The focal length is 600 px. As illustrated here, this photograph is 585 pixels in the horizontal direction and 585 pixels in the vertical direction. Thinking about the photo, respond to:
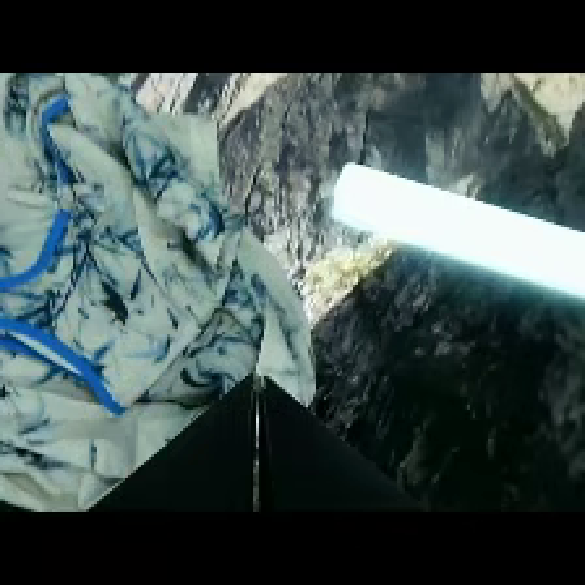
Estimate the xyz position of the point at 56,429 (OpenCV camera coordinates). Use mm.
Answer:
(-145, 77, 440)

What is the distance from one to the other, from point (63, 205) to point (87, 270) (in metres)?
0.058

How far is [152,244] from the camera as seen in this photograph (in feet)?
1.470

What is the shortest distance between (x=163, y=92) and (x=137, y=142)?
12.8 cm

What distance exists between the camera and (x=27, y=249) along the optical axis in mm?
457

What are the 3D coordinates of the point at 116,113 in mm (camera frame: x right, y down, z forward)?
(-106, -163, 462)

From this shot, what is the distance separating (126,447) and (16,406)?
0.087 meters

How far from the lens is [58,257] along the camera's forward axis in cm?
45.3

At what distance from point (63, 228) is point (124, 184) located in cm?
5.7

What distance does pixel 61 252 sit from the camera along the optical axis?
45.4 centimetres

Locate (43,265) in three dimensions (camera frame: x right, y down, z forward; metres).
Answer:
(-0.159, -0.045, 0.451)

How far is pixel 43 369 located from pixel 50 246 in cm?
9.3

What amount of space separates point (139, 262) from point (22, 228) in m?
0.101

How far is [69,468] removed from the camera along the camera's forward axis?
436 millimetres

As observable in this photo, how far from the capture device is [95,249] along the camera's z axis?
446 millimetres

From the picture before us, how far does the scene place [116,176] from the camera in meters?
0.465

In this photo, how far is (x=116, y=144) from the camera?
0.468 meters

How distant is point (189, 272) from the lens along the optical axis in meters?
0.448
